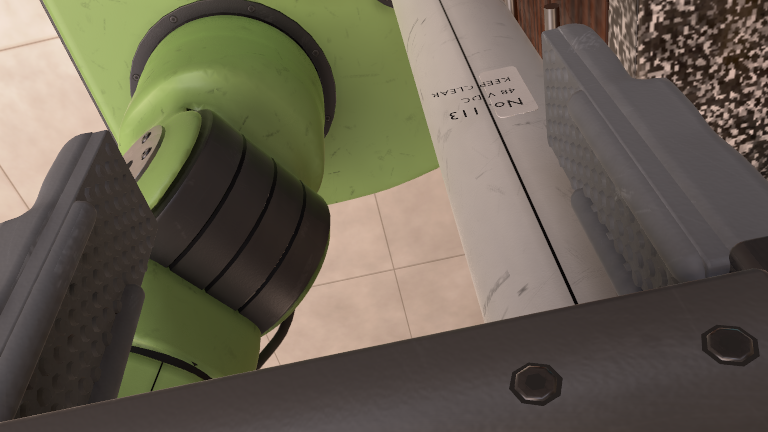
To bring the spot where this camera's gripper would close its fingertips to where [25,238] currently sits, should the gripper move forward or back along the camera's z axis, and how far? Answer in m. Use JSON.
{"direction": "back", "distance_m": 0.037}

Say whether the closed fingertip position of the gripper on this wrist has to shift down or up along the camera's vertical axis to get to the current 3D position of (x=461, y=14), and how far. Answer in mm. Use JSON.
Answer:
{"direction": "up", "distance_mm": 65}

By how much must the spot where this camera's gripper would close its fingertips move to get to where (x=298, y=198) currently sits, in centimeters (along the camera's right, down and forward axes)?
(-3.5, 0.9, 20.9)

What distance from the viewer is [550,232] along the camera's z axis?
164 millimetres

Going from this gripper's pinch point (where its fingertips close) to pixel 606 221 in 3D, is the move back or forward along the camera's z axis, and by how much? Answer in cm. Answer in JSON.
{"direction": "back", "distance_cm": 3.2}

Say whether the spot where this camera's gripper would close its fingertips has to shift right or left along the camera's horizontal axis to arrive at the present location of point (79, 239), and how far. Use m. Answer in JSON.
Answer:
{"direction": "left", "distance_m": 0.043}

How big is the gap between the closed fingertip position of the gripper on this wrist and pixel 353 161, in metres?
0.40

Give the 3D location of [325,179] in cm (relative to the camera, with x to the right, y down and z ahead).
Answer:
(-4.9, -3.0, 55.4)

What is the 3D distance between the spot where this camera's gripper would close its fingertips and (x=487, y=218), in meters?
0.06

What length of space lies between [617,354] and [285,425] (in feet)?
0.10

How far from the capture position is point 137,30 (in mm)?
464

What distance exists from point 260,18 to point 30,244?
380 millimetres

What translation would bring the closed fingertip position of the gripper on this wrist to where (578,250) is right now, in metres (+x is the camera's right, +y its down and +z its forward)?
(0.056, 0.027, 0.005)

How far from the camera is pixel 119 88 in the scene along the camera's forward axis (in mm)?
489

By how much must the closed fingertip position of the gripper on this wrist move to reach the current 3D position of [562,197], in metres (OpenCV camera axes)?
(0.057, 0.014, 0.020)

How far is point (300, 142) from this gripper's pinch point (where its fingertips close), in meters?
0.28

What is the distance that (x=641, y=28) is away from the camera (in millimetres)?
515

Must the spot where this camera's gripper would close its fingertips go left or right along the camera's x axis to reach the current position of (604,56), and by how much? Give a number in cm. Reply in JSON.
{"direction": "right", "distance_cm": 5.2}

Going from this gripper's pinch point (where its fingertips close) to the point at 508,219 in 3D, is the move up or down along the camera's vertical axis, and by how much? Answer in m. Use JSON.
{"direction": "down", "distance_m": 0.019}
